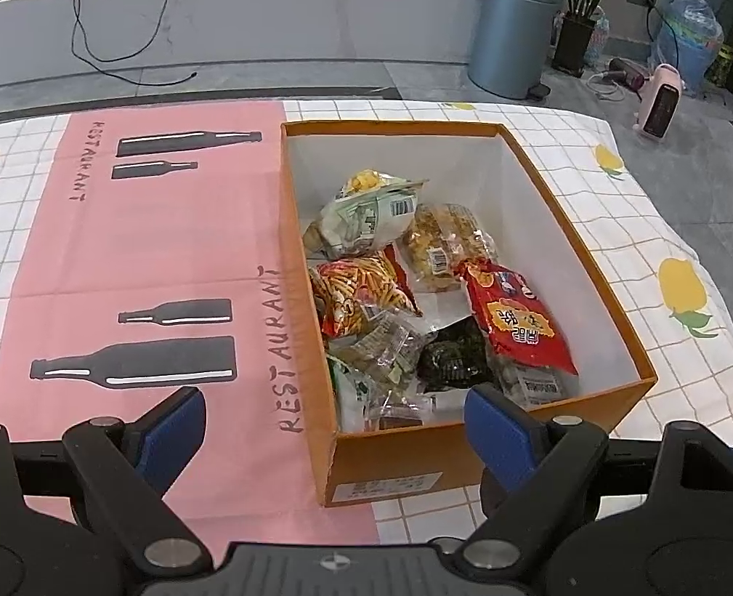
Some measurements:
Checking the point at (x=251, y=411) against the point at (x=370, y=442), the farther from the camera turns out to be the point at (x=251, y=411).
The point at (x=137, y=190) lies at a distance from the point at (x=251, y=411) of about 28.1 centimetres.
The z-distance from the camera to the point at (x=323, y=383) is 28.3 centimetres.
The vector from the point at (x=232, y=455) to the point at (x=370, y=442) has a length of 13.4 centimetres.
